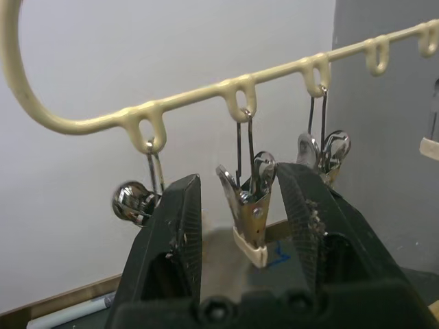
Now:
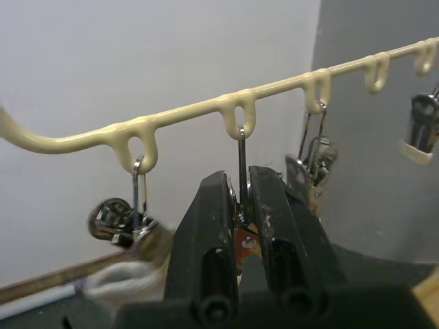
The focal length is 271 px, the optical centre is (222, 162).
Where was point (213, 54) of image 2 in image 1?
[228, 66]
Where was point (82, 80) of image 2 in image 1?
[106, 98]
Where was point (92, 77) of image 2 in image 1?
[114, 94]
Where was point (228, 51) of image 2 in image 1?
[242, 61]
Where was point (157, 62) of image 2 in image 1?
[174, 76]
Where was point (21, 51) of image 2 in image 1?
[52, 75]
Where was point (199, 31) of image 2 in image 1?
[213, 45]
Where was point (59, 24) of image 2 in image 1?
[84, 47]
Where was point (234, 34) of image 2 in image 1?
[247, 45]
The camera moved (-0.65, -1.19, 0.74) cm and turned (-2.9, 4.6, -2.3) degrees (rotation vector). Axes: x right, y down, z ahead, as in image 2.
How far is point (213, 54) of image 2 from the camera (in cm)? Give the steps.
Same point in image 1: (228, 66)
Lens distortion: small
With the camera's turn undone = (228, 66) rotated by (2.9, -4.6, 2.3) degrees = (210, 50)
Shift in y = 50 - 54 = -4 px, too small to triangulate
Depth ~ 61.2 cm
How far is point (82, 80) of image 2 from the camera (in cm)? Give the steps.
Same point in image 1: (106, 98)
Lens distortion: small
With the camera's turn undone = (106, 98) rotated by (2.9, -4.6, 2.3) degrees = (81, 75)
Shift in y = 75 - 80 = -5 px, too small to triangulate
Depth ~ 53.2 cm
